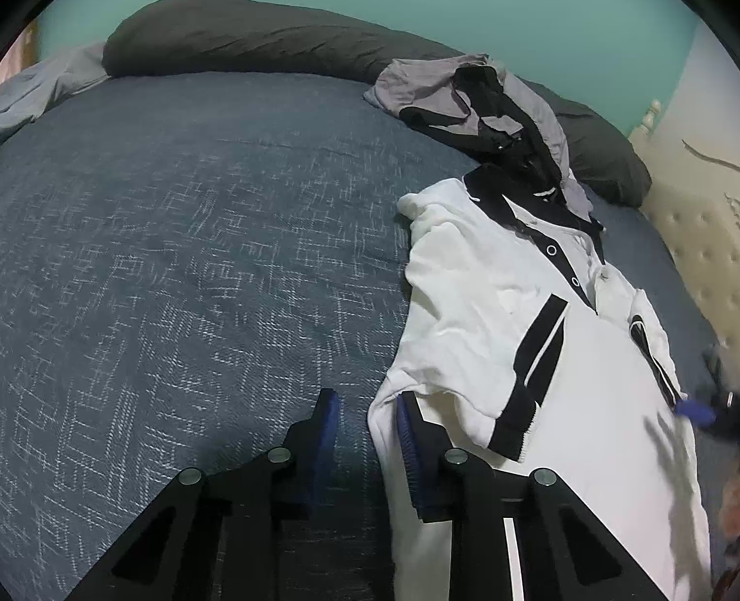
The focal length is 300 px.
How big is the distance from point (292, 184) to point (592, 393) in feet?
1.047

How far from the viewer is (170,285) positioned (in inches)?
6.01

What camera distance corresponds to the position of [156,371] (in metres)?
0.120

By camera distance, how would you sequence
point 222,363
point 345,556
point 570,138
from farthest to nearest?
point 570,138, point 222,363, point 345,556

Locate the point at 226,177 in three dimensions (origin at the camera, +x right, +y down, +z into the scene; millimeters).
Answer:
(-129, -114, 234)

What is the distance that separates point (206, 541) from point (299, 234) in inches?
7.76

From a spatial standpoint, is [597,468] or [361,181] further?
[361,181]

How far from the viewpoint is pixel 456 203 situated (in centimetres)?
25.5

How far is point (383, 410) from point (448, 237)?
12.8 cm

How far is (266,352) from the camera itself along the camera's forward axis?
148 mm

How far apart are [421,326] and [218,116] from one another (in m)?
0.389

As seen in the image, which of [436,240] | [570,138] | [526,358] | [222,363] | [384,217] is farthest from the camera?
[570,138]

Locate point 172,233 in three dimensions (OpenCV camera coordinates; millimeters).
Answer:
(-140, -50, 177)

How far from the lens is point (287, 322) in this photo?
6.42 inches

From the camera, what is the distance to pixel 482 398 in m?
0.132

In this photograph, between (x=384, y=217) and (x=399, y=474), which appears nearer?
(x=399, y=474)

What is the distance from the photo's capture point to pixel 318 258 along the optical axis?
20.2cm

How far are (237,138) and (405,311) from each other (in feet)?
0.915

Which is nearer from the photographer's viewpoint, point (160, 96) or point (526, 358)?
point (526, 358)

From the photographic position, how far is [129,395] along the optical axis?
0.106m

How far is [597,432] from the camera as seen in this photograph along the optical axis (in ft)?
0.547

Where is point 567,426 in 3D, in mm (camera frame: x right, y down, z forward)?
(140, 86, 164)

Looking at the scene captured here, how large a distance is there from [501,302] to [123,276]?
255mm
